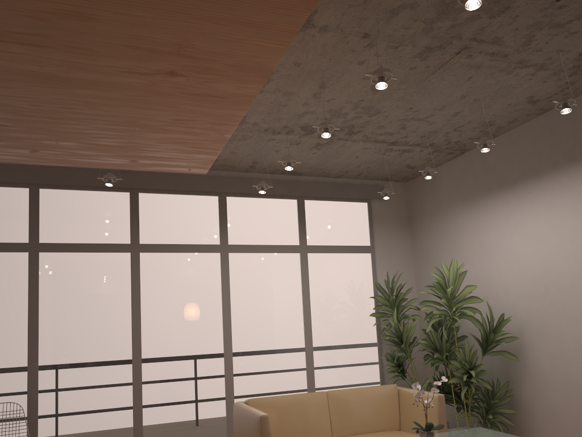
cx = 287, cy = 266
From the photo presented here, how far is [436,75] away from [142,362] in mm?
4067

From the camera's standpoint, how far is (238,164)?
5894 mm

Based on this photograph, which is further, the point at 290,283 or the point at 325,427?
the point at 290,283

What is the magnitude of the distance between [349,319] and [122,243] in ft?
9.59

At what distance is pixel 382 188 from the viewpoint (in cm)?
681

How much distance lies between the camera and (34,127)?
107 inches

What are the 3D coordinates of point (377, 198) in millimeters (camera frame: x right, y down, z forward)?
(1218, -929, 6763)

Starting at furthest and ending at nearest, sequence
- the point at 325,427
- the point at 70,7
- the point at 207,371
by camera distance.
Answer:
the point at 207,371 > the point at 325,427 > the point at 70,7

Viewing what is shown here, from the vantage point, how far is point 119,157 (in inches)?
127

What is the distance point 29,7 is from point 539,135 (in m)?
4.63

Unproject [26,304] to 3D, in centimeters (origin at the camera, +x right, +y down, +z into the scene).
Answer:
(-269, 39, 518)

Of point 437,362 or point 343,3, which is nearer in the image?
point 343,3

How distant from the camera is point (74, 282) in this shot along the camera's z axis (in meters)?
5.36

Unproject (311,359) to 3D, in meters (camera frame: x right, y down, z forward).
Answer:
(0.29, 1.14, 6.17)

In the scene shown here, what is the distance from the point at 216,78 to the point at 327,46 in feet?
4.94

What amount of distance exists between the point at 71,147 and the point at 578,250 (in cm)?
423

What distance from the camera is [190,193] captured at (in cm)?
591

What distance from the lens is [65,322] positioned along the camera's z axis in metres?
5.28

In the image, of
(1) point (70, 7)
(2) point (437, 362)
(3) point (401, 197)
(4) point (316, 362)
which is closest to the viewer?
(1) point (70, 7)

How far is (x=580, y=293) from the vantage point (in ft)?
14.8

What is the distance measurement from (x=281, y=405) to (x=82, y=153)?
2.82 m

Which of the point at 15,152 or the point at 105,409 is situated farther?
the point at 105,409

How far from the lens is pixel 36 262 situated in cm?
526
